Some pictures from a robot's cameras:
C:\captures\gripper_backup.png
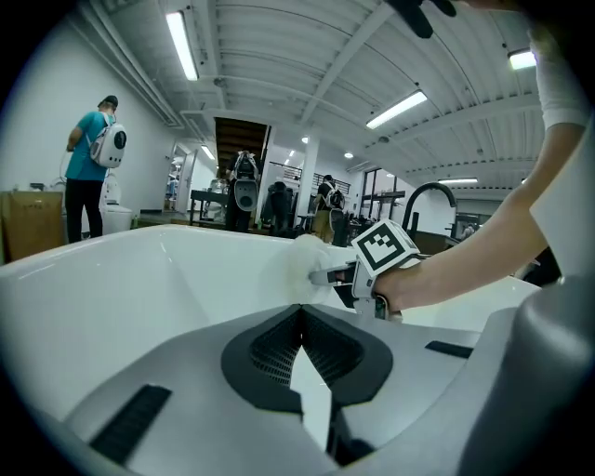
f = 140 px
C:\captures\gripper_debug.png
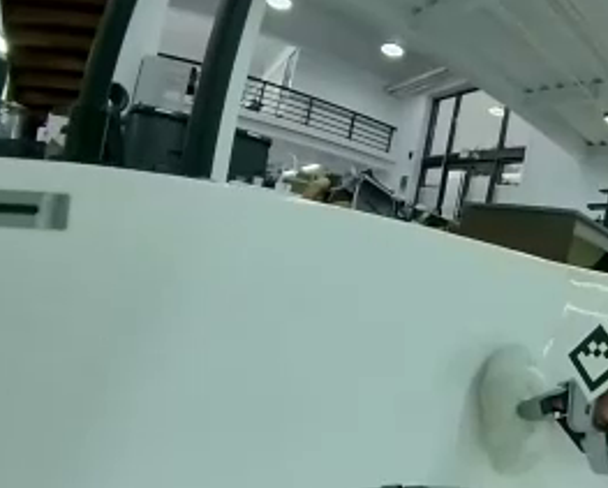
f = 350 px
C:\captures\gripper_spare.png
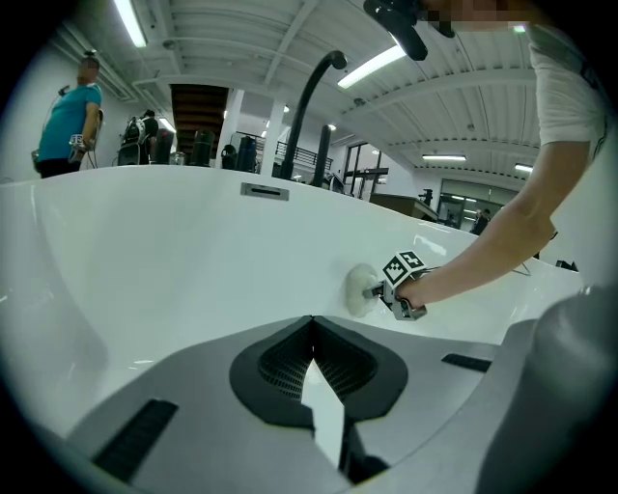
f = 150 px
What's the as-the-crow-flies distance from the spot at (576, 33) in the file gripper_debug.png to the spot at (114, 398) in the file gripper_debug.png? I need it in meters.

3.90

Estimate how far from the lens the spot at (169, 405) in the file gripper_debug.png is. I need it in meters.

0.27

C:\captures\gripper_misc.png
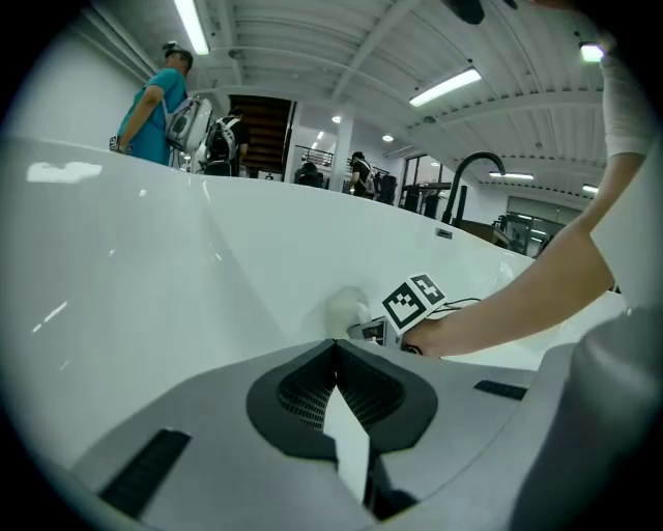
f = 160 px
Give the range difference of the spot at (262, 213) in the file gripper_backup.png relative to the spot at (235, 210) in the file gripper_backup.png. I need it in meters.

0.96

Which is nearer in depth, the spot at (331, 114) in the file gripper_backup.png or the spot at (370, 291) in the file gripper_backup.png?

spot at (370, 291) in the file gripper_backup.png

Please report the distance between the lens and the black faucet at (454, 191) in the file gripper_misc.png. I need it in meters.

0.47

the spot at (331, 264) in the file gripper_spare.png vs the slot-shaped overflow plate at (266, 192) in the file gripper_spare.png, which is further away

spot at (331, 264) in the file gripper_spare.png

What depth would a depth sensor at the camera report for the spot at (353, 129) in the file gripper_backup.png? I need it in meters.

2.53

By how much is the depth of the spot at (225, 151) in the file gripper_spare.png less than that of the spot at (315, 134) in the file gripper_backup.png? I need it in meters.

1.13

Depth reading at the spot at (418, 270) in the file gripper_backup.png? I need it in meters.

0.14

